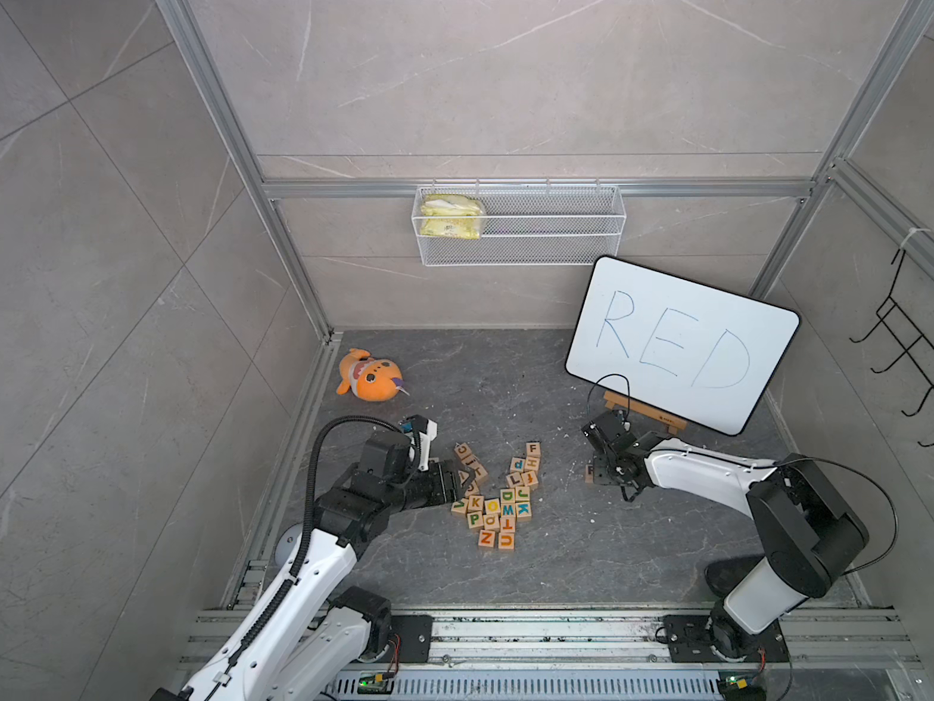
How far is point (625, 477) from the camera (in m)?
0.689
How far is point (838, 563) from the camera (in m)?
0.458
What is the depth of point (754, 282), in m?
1.149
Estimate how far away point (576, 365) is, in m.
1.057
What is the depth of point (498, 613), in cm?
78.5
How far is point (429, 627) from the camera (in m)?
0.765
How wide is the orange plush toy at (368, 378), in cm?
10.7
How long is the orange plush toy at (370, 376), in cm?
15.9
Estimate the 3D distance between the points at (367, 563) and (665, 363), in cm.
73.8
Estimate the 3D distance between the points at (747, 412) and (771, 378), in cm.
8.6
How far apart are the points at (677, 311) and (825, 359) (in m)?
0.353
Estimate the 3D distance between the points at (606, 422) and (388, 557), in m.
0.497
